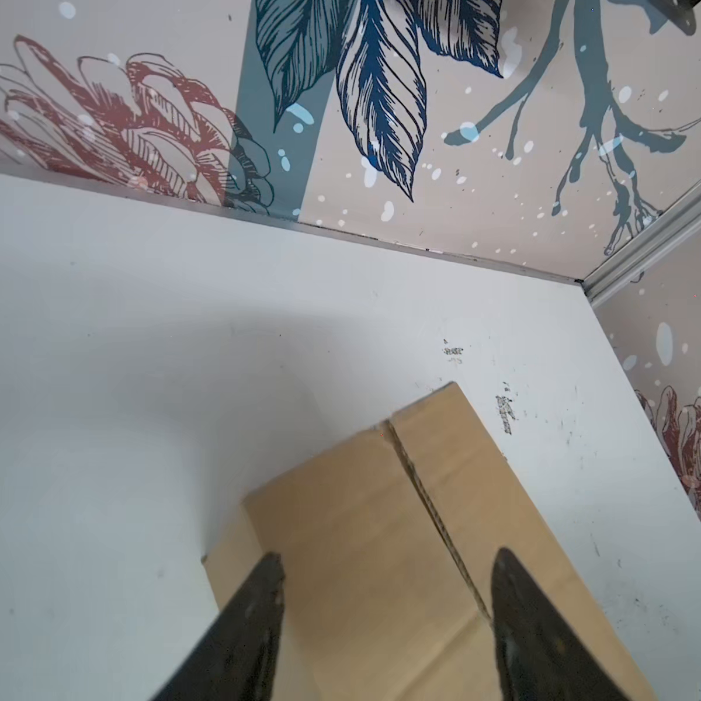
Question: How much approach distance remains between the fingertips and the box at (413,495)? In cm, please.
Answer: Roughly 7.0 centimetres

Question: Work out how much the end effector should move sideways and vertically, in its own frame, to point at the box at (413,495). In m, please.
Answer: 0.014 metres to the right, 0.051 metres down

